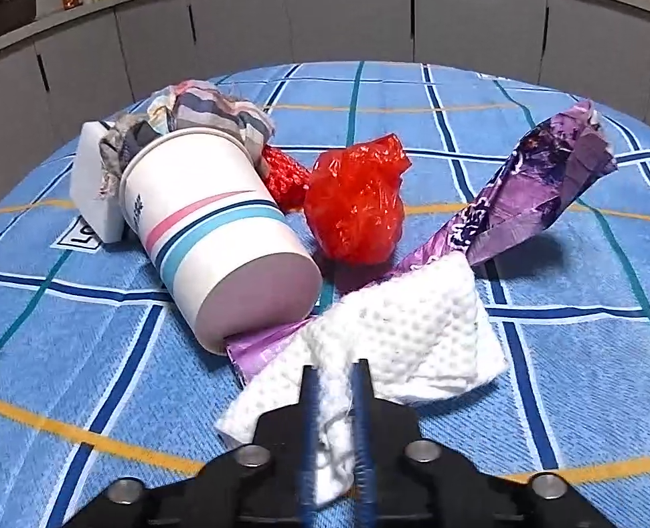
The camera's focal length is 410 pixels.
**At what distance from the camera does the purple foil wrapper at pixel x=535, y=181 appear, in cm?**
Measured from the camera, the purple foil wrapper at pixel x=535, y=181 is 15.1 centimetres away.

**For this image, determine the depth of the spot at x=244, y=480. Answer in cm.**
The spot at x=244, y=480 sits 7.0 centimetres from the camera.

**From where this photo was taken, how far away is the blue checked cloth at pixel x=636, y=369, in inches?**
The camera sees the blue checked cloth at pixel x=636, y=369 at a depth of 5.0 inches.

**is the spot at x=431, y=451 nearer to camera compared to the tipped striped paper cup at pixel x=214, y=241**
Yes

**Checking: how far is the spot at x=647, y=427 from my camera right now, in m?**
Relative to the camera, the spot at x=647, y=427 sits at a depth of 0.105 metres.

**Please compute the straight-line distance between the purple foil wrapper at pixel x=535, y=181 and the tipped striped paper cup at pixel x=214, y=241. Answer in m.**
distance from the purple foil wrapper at pixel x=535, y=181 to the tipped striped paper cup at pixel x=214, y=241 is roughly 0.126 metres

